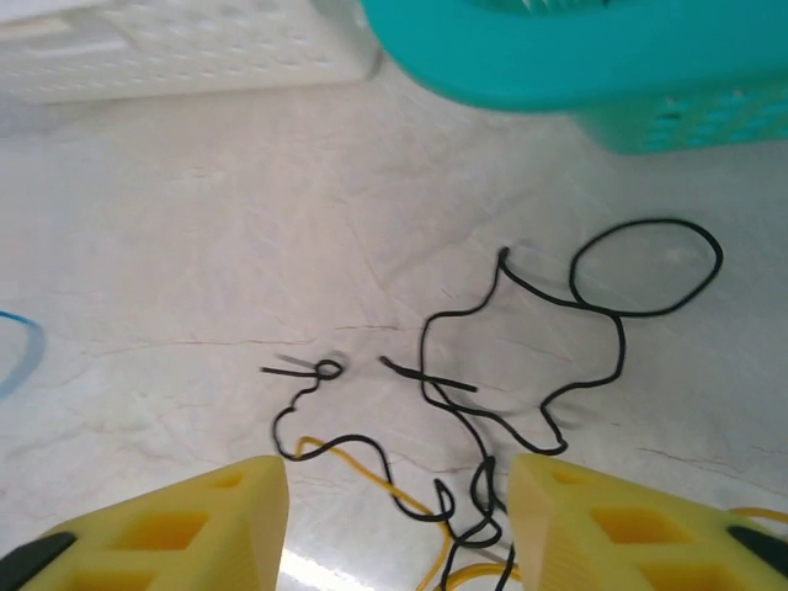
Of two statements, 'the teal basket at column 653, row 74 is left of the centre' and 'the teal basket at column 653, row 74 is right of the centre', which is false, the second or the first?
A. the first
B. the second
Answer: A
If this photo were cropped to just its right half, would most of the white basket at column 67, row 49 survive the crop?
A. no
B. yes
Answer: A
